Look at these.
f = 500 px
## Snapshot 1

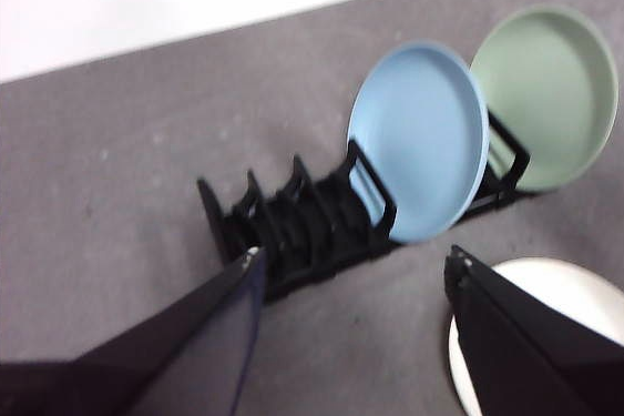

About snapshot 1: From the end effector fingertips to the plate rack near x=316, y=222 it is 42.4 centimeters.
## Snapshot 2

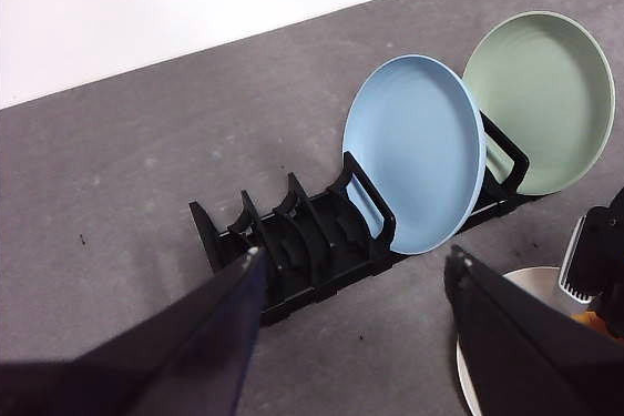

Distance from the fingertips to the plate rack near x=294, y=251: 41.2 centimeters.
